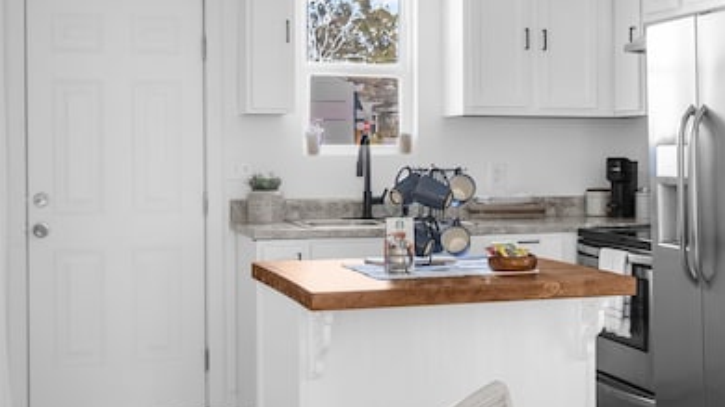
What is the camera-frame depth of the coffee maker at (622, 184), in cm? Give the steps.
Edge pixels: (621, 157), (621, 218)
Physical size parallel to the image plane ≈ 34.3 cm
Size in the image = 218 - 157 = 61 px
Focal length ≈ 1090 px
Distance = focal length * physical size / size in the image = 1090 * 34.3 / 61 = 612.9 cm
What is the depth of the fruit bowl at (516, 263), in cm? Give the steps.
Edge pixels: (488, 264), (538, 264)
Physical size parallel to the image plane ≈ 15.1 cm
Size in the image = 538 - 488 = 50 px
Distance = focal length * physical size / size in the image = 1090 * 15.1 / 50 = 329.2 cm
